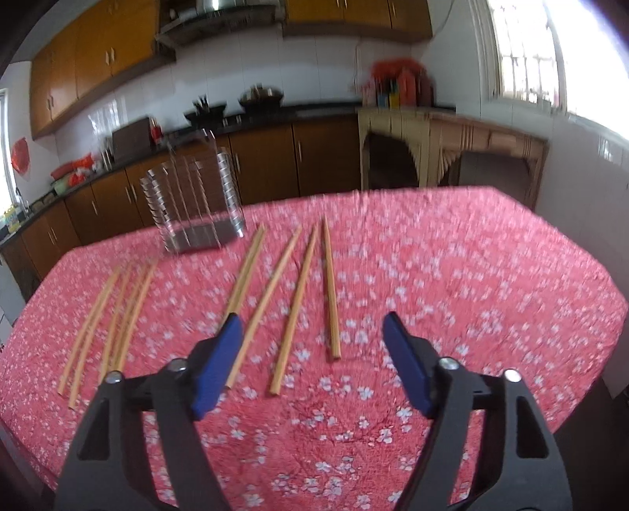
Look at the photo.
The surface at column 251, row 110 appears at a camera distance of 1.30 m.
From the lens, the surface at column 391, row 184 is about 1.03 m away.
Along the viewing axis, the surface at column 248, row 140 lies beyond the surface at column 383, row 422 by 1.06 m.
